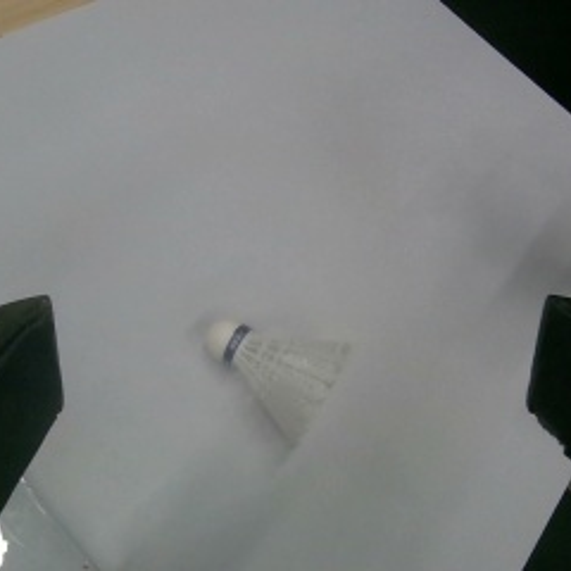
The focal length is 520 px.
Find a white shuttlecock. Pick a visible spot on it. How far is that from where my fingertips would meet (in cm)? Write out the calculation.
Where the fingertips would meet: at (287, 319), depth ≈ 11.4 cm
White shuttlecock: at (293, 388), depth ≈ 31.3 cm
Ahead = object depth − fingertip depth = 31.3 − 11.4 = 19.9 cm
Right of the fingertips ≈ 2.1 cm
Down from the fingertips ≈ 5.5 cm
Distance = √(ahead² + right² + down²) = √(19.9² + 2.1² + 5.5²) = 20.8 cm
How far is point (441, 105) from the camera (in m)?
0.467
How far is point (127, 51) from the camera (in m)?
0.395
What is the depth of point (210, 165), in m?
0.374
